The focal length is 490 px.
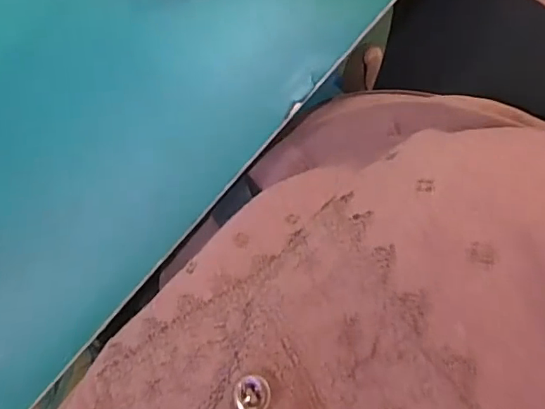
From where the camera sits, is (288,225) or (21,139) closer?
(288,225)

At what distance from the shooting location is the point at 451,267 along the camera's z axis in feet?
0.534

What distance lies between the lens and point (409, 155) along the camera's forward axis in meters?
0.204

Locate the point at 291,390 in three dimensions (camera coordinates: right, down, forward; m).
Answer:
(0.005, 0.060, 0.178)

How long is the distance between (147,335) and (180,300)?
20 millimetres

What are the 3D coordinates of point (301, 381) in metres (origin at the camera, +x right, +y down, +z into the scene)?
(0.009, 0.058, 0.179)

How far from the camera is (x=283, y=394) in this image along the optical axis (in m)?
0.177

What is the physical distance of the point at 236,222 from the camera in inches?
9.49

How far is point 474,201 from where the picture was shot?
0.556 ft

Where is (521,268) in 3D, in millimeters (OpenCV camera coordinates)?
(71, 17, 153)

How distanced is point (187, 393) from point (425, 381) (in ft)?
0.298

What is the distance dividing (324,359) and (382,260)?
0.127 feet

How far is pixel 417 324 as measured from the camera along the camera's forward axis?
0.161 metres

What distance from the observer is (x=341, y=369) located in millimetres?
174

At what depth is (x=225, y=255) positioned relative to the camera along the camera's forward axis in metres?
0.232

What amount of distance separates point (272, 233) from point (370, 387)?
0.090 metres

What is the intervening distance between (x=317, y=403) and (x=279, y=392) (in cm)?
1.3

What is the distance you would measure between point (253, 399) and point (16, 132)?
0.300 metres

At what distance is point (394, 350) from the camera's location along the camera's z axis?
0.163 m
